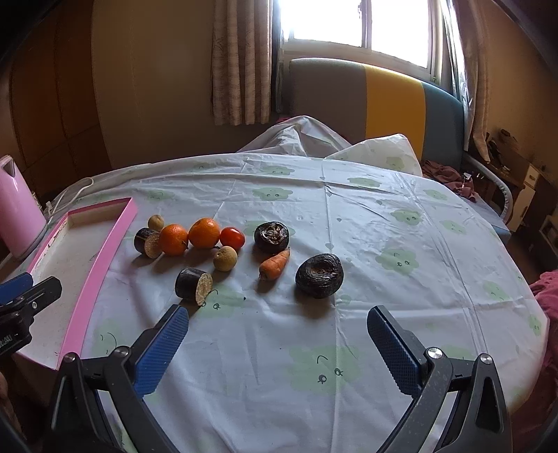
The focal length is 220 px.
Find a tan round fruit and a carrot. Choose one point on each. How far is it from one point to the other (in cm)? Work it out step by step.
Tan round fruit: at (225, 258), depth ≈ 22.1 cm
Carrot: at (272, 268), depth ≈ 21.4 cm
Gap across the image ≈ 5.0 cm
Depth gap = 22.1 − 21.4 = 0.7 cm
Distance = √(gap across the image² + depth gap²) = √(5.0² + 0.7²) = 5.0 cm
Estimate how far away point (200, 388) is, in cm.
13.4
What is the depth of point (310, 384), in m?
0.141
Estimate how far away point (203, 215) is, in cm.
31.2
